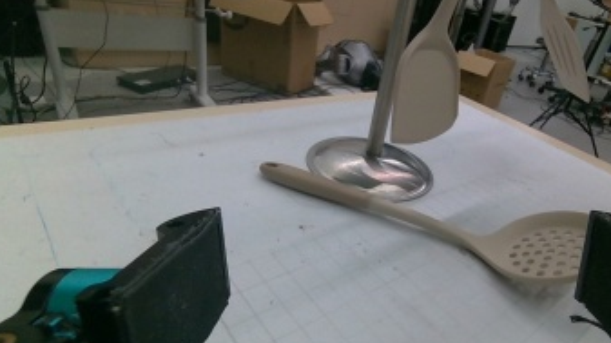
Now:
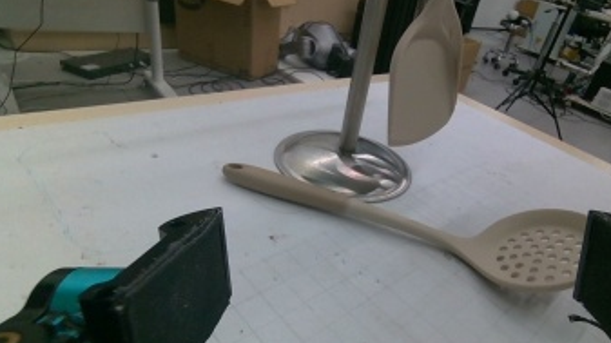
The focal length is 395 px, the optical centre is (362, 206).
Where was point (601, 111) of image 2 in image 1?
out of view
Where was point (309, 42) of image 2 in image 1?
[344, 60]
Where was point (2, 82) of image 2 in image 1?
[67, 96]
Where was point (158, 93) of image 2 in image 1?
[202, 105]
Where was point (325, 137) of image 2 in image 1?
[353, 142]
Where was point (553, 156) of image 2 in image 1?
[577, 167]
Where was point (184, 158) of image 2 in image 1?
[226, 157]
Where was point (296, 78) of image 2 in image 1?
[330, 93]
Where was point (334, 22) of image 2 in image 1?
[369, 40]
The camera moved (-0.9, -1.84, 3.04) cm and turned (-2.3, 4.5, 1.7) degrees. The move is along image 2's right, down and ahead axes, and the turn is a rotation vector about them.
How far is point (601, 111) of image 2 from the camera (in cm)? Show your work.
Match in image 1: out of view, so can't triangulate
Estimated depth ≈ 316.4 cm
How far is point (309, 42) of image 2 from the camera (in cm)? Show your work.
Match in image 1: (344, 60)
Lens distortion: small
Corrected for the turn = (344, 60) rotated by (2.3, -4.5, -1.7) degrees = (308, 42)
Disparity in x = 308 - 309 = -1 px, too small to triangulate
Estimated depth ≈ 255.2 cm
